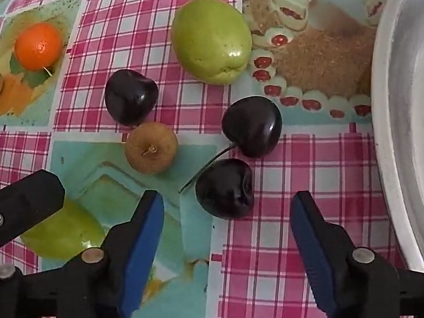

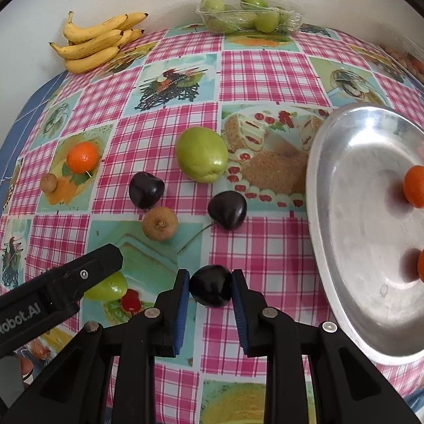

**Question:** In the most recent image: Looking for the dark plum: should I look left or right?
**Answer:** Left

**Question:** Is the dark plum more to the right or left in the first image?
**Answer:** Left

